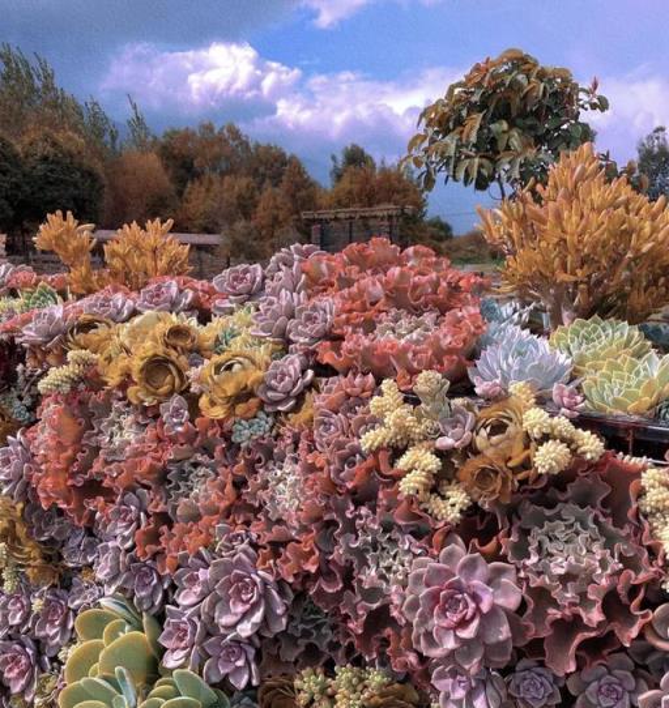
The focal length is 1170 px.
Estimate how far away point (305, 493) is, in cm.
165.0
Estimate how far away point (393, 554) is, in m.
1.560
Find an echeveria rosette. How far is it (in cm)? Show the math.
Pixel: (580, 564)
Edges: (570, 672), (583, 465)
Size in the image = sqrt((583 - 570)^2 + (672 - 465)^2) = 207 px
True size ≈ 25.7 cm
Depth = focal length * true size / size in the image = 1170 * 25.7 / 207 = 145.3 cm
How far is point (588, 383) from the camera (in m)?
1.562
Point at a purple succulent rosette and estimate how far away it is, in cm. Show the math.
Pixel: (463, 608)
Edges: (439, 554), (490, 666)
Size in the image = sqrt((490 - 439)^2 + (666 - 554)^2) = 123 px
True size ≈ 15.3 cm
Depth = focal length * true size / size in the image = 1170 * 15.3 / 123 = 145.5 cm
